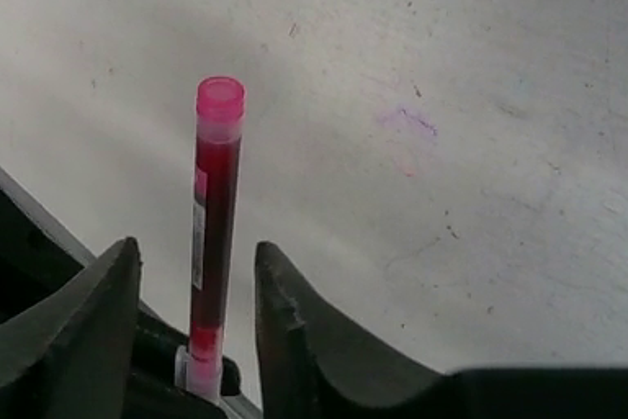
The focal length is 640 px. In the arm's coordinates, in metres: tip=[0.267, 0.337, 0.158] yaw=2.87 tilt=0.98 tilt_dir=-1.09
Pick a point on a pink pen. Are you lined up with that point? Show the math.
Pink pen: at (219, 94)
Where the gripper would land, going straight down: (203, 255)
Offset right in the picture ≈ 0.018 m
Offset up in the picture ≈ 0.039 m
Picture right, in the arm's axes = (cos(yaw), sin(yaw)) = (cos(2.87), sin(2.87)) = (-0.963, 0.268)
Picture up, in the arm's axes = (-sin(yaw), cos(yaw)) = (-0.268, -0.963)
Move = offset right · picture right + offset up · picture up = 0.018 · (-0.963, 0.268) + 0.039 · (-0.268, -0.963) = (-0.028, -0.033) m
New position = tip + move = (0.267, 0.337) + (-0.028, -0.033) = (0.239, 0.304) m
Length of the move = √((-0.028)² + (-0.033)²) = 0.043 m
Lined up (within 0.02 m)? 0.043 ≥ 0.02, so no
